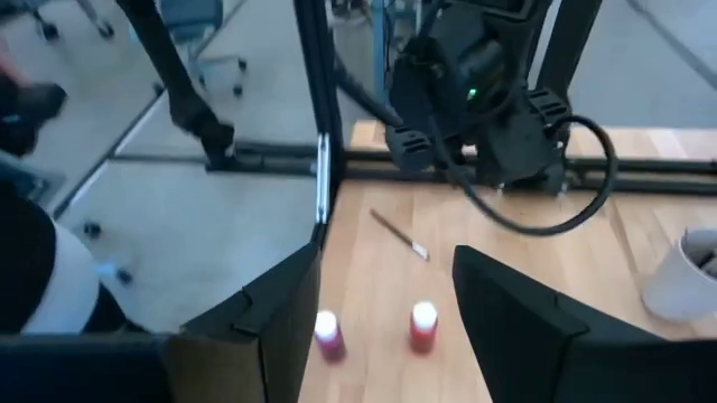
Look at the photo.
* **distance the point at (454, 363) to the point at (514, 386) (centimetres):** 45.1
* **sensor-to-point at (514, 386) distance (centimetres):** 7.3
* **the point at (478, 132) camera range (centimetres):** 31.1
